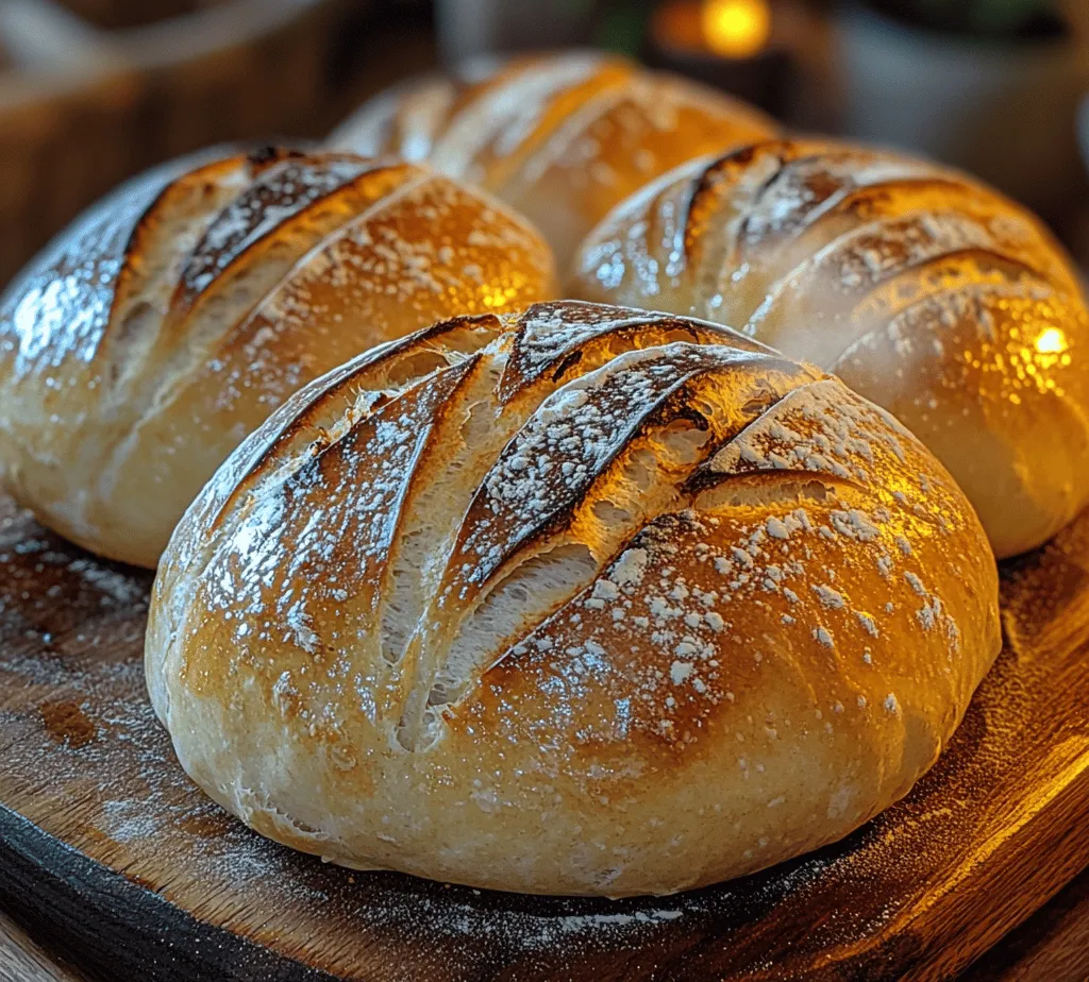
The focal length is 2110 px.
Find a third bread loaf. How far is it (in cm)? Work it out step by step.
Location: (554, 133)
Edge pixels: (332, 136), (773, 130)
Apparent size = √((773 − 332)² + (136 − 130)²) = 441 px
Actual size ≈ 16.0 cm
Distance = focal length × actual size / apparent size = 2110 × 16.0 / 441 = 76.6 cm
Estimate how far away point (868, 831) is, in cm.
49.7
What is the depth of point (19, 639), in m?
0.562
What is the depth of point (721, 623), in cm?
46.9
